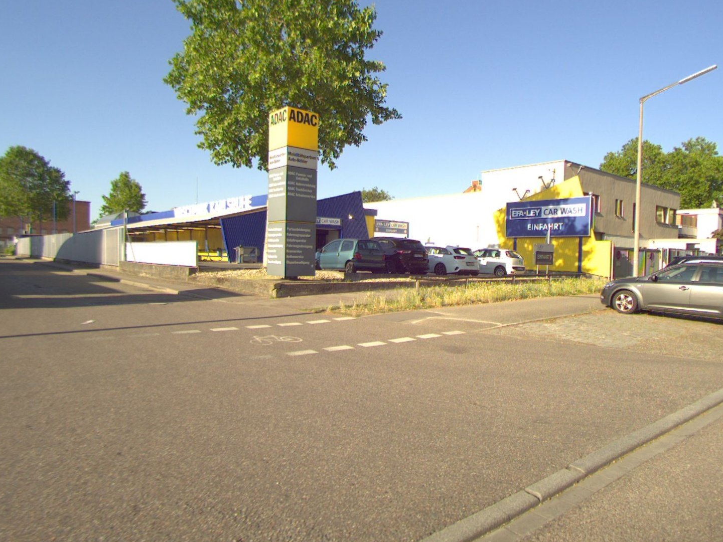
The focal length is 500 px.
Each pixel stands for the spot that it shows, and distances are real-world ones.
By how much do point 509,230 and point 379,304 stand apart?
2342 cm

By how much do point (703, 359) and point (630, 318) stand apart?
175 inches

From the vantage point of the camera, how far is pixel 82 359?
6.41 m

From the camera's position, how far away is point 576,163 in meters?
34.5

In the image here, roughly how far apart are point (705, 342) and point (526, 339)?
11.8 feet

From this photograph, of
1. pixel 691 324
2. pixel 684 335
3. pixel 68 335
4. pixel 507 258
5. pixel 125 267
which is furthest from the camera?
pixel 125 267

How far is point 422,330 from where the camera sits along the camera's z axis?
952cm

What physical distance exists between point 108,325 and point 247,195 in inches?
1196

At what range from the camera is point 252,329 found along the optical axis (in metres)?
9.03

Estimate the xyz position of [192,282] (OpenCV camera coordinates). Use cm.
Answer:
(-641, 40, 1896)

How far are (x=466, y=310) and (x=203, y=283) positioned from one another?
401 inches

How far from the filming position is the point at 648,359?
25.0ft

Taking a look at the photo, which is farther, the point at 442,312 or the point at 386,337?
the point at 442,312

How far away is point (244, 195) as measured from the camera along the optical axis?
127ft

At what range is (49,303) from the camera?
39.3 feet

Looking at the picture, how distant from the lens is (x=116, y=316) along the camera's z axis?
1009cm

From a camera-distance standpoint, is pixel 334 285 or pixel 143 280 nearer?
pixel 334 285

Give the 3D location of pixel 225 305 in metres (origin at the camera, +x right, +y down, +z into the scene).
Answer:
(-3.37, 0.82, 12.41)

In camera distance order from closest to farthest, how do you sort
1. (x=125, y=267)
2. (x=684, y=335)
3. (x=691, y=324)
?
(x=684, y=335) → (x=691, y=324) → (x=125, y=267)

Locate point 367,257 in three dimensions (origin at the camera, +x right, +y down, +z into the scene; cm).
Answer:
(22, -47, 1882)

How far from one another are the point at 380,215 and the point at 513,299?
112ft

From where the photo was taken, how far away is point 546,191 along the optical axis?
3187 centimetres

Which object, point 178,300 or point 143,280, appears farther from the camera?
point 143,280
